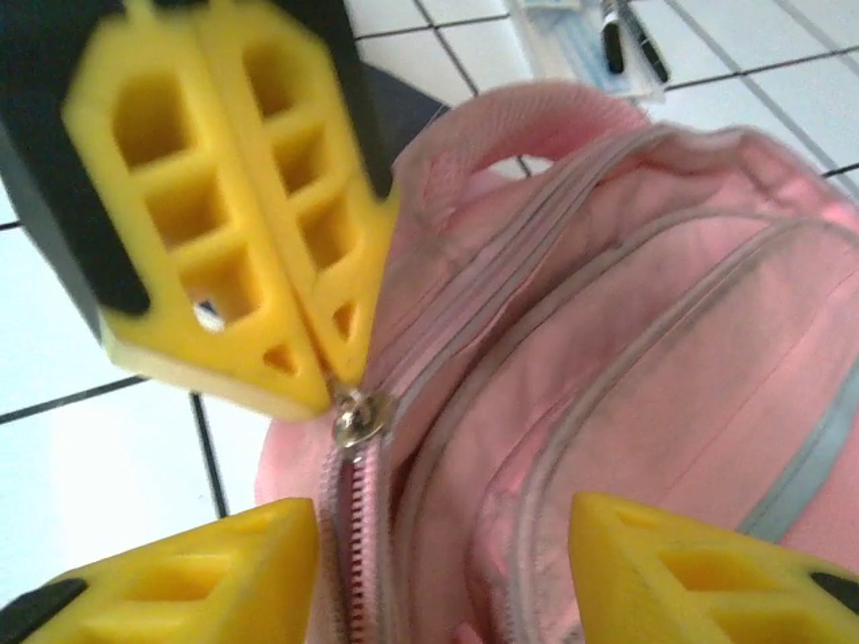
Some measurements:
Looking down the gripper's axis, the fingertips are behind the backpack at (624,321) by 8 centimetres.
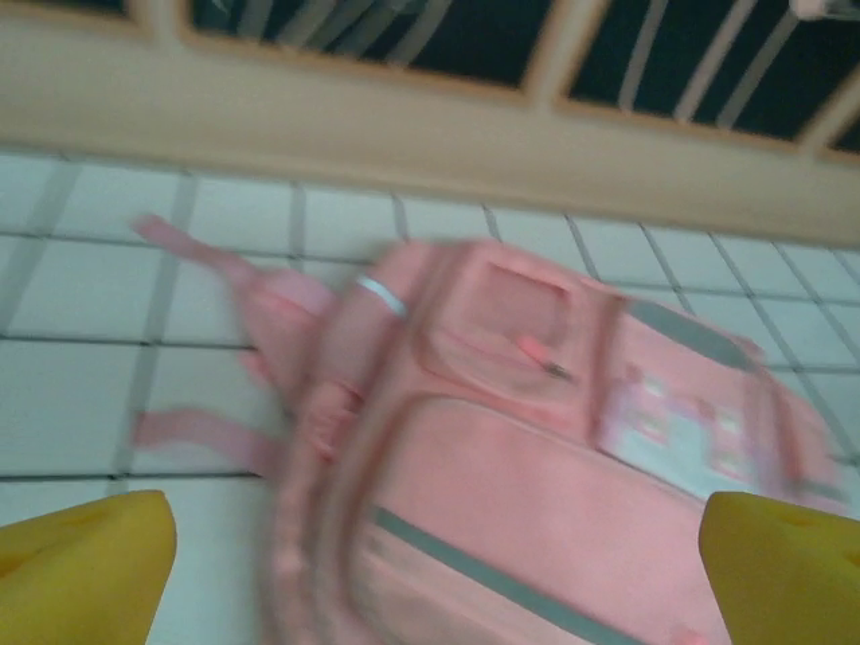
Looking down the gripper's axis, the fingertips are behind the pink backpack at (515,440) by 19 centimetres.
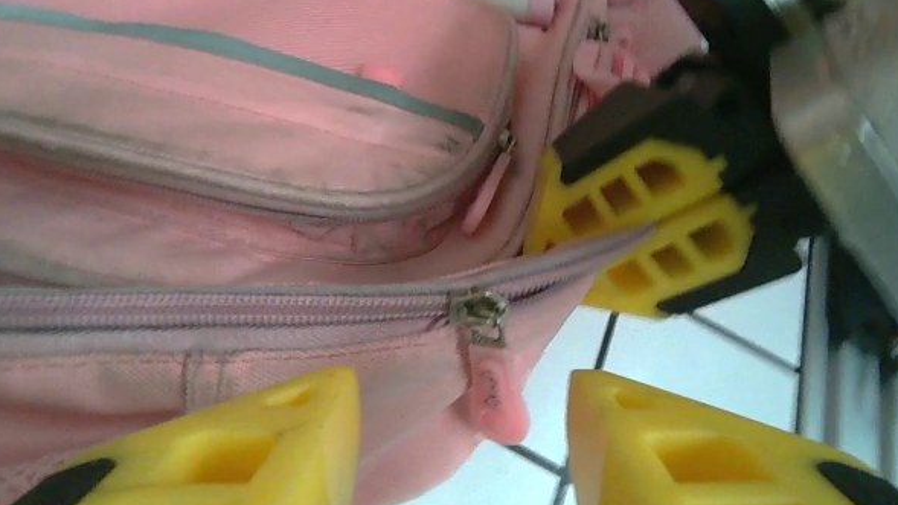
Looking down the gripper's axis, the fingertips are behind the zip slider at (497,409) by 3 centimetres.
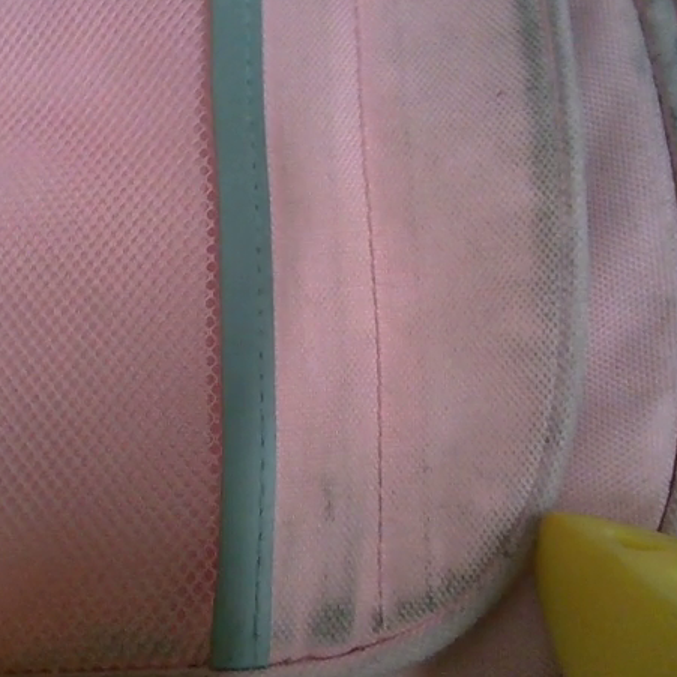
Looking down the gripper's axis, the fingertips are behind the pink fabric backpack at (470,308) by 3 centimetres.
